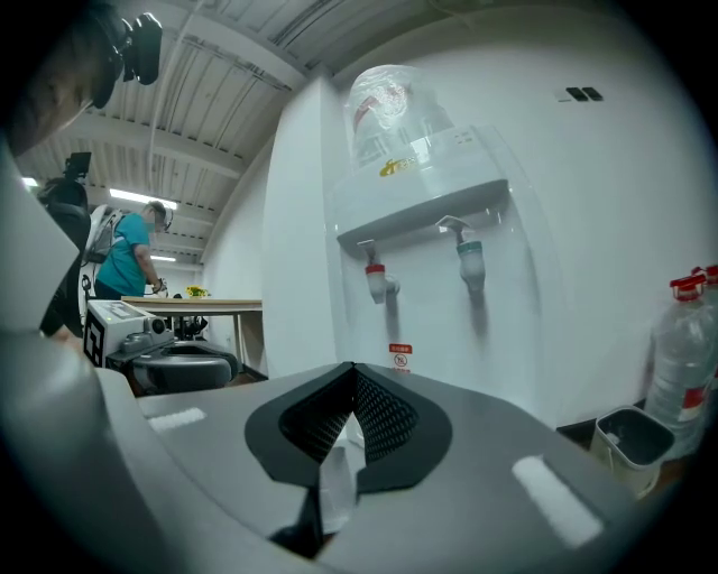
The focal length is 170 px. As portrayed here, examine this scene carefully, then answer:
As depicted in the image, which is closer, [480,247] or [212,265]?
[480,247]

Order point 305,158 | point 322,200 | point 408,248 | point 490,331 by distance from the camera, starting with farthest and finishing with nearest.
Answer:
point 305,158 → point 322,200 → point 408,248 → point 490,331

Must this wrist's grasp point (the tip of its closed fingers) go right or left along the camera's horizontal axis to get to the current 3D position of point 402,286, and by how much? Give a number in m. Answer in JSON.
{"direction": "right", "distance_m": 0.070}

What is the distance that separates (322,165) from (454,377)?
83.1 cm

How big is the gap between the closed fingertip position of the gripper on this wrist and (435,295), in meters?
0.155

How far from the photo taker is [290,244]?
0.713 metres

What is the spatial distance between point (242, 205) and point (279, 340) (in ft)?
7.318

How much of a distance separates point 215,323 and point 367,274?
3.934 metres

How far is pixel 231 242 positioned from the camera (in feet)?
7.073

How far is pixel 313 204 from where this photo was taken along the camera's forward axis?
634 millimetres

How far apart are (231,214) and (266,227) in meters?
2.320

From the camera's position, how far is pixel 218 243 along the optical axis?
9.439 feet

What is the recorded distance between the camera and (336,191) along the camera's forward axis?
28.1 cm

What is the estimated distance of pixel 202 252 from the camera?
435.4cm

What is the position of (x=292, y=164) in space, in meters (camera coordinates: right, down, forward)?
(-0.365, -0.653, 0.789)

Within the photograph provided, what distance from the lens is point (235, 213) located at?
7.283ft

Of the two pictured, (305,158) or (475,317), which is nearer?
(475,317)

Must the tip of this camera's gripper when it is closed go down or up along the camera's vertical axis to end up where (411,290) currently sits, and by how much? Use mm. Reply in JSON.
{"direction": "up", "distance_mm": 41}

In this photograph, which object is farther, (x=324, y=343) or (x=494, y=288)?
(x=324, y=343)

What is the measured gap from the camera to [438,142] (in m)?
0.176

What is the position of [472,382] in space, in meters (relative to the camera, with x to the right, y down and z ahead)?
(0.145, 0.128, 0.171)

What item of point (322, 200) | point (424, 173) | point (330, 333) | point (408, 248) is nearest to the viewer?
point (424, 173)

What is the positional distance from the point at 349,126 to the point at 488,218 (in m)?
1.192

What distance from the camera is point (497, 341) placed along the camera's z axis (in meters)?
0.160

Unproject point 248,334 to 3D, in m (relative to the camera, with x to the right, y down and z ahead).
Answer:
(-1.198, 0.576, 1.613)

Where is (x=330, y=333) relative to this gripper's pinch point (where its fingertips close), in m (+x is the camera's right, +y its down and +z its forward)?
(-0.083, 0.114, 0.424)

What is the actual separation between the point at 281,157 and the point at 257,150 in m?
1.561
